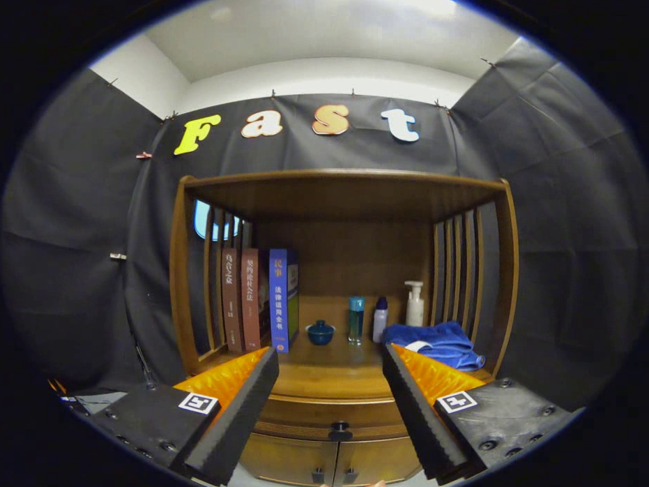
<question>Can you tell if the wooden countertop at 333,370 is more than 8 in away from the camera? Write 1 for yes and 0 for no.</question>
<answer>1</answer>
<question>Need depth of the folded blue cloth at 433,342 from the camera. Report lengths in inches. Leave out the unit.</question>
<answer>13.4</answer>
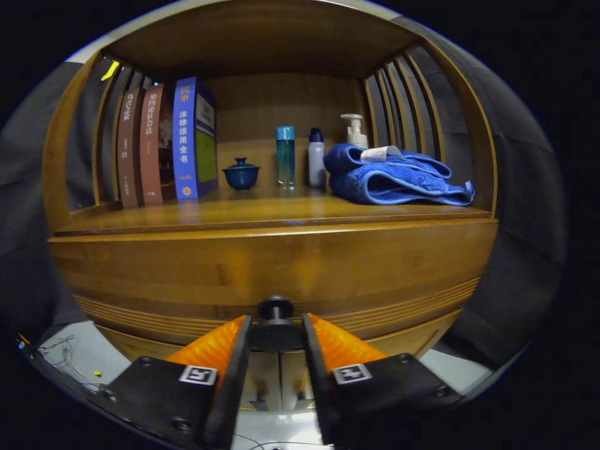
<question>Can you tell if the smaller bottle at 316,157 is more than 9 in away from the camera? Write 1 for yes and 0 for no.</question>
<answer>1</answer>
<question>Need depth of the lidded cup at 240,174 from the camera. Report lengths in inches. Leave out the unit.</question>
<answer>13.4</answer>
